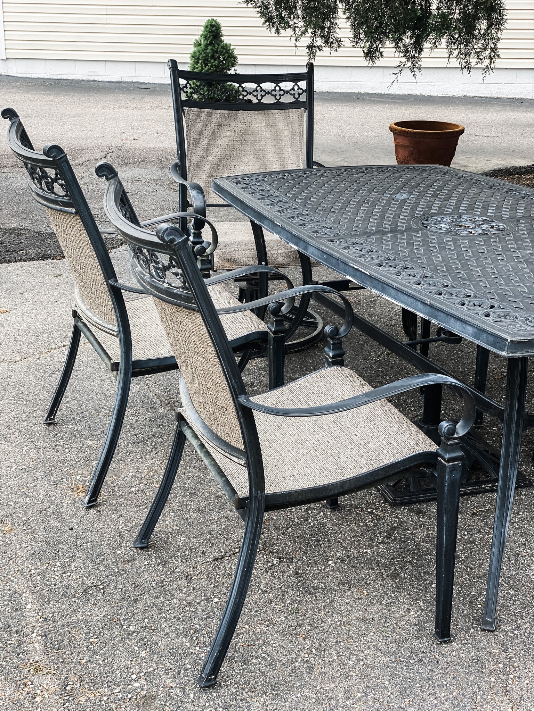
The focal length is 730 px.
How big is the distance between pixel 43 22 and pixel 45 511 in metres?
13.4

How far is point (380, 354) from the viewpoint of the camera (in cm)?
361

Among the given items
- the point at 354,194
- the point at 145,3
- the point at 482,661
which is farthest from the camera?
the point at 145,3

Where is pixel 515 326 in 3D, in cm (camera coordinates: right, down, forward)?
(56, -6, 164)

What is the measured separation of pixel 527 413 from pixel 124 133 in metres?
7.86

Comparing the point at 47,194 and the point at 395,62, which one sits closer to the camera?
the point at 47,194

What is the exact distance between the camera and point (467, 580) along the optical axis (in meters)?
2.09

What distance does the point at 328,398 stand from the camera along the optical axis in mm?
2090

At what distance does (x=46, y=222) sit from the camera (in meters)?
5.71

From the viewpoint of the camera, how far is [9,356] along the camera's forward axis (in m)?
3.48

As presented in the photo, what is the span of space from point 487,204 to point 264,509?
5.50ft

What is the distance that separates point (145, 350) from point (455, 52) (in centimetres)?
1253

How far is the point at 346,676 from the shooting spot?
5.79 feet

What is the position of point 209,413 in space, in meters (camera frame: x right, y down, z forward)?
(-0.14, 0.14, 1.78)

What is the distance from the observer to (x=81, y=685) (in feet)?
5.70

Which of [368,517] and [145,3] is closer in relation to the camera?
[368,517]

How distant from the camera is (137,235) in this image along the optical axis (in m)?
1.49

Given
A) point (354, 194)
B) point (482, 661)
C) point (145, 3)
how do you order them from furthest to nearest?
point (145, 3) > point (354, 194) > point (482, 661)

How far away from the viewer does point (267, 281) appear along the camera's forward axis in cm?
361

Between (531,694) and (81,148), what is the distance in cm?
778

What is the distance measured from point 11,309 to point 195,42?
18.9 feet

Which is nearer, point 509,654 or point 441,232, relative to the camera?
point 509,654

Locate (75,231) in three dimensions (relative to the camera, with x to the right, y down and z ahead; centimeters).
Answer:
(-59, -39, 227)
